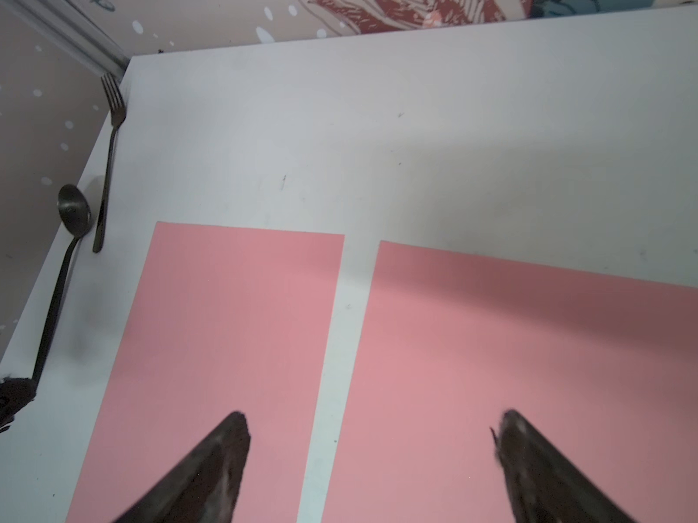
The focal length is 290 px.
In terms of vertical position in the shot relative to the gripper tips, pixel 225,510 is further down.
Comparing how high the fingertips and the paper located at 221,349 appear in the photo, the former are lower.
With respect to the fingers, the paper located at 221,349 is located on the left.
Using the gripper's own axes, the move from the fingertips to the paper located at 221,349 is 4.9 inches to the left, 3.3 inches down and 4.8 inches forward.
